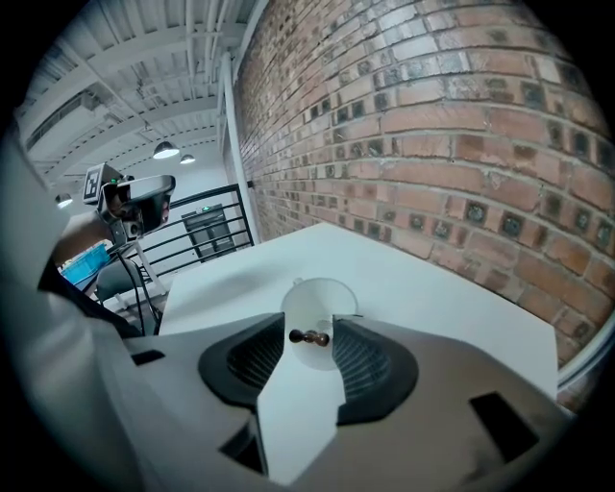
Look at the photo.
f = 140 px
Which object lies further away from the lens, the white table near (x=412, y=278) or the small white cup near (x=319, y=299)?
white table
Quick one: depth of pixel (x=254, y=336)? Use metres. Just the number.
0.070
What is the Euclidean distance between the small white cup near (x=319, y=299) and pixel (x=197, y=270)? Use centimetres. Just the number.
43.0
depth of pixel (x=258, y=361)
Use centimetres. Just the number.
7.3
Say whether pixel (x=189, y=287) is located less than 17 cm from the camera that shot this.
no
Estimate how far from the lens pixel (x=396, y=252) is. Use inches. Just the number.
14.5
